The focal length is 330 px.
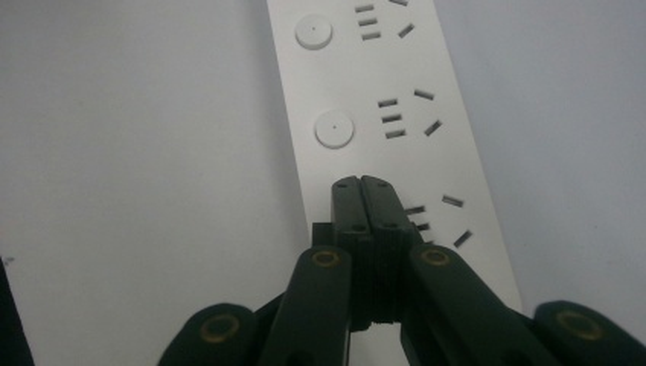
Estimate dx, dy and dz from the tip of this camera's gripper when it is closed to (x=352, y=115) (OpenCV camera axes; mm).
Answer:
(3, -32, 13)

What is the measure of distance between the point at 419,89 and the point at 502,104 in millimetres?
59

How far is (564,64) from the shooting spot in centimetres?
16.2

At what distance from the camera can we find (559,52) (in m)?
0.16

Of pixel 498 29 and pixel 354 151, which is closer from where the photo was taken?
pixel 354 151

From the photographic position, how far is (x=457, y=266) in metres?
0.07

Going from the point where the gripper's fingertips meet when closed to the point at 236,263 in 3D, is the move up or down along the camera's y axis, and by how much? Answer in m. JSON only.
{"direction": "down", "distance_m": 0.029}

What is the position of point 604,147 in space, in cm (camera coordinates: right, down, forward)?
(13.2, -1.7, 15.4)

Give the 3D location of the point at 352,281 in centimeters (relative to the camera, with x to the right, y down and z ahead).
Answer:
(0.7, 2.2, 7.3)

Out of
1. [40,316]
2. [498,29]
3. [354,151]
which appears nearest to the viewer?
[354,151]

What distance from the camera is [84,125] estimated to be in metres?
0.16

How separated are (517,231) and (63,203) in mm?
209

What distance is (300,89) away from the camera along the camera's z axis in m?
0.13

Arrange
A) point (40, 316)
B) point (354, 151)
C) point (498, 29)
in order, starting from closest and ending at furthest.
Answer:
point (354, 151) → point (40, 316) → point (498, 29)

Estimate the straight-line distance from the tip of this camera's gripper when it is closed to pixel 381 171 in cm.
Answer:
1.8

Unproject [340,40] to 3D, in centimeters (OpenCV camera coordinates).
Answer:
(0.7, -5.7, 13.2)

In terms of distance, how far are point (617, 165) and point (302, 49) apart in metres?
0.15

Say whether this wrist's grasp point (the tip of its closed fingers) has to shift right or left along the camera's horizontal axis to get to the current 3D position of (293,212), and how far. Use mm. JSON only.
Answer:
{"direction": "left", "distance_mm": 22}

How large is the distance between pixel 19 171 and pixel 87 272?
62mm

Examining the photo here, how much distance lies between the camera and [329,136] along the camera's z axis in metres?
0.12

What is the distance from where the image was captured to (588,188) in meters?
0.15

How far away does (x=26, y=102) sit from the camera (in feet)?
0.54

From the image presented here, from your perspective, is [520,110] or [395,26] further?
[520,110]

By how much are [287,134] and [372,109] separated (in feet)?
0.16

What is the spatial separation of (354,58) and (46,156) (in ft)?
0.50

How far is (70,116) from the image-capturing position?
163 mm

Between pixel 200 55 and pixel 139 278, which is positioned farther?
pixel 200 55
